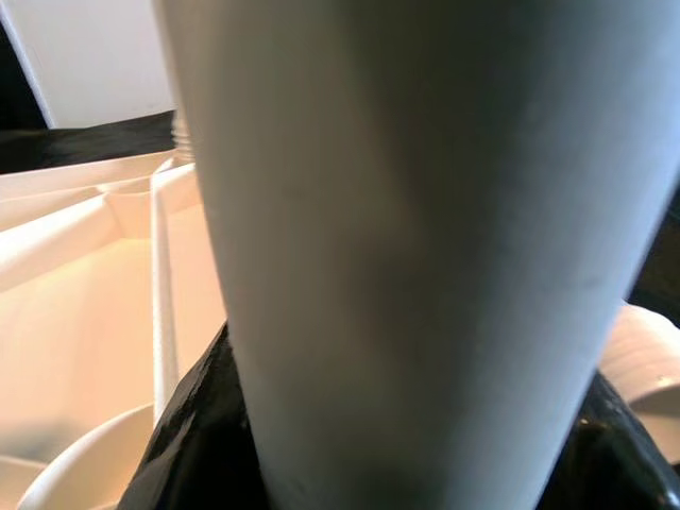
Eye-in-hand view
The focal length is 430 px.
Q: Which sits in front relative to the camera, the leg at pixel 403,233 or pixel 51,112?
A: I'd say the leg at pixel 403,233.
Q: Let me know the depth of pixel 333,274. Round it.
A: Estimated at 5 centimetres.
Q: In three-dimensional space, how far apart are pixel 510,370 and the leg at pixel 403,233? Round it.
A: Around 2 centimetres.
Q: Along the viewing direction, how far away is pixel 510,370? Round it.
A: Maybe 5 centimetres.
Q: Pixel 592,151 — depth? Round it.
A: 4 centimetres, roughly.
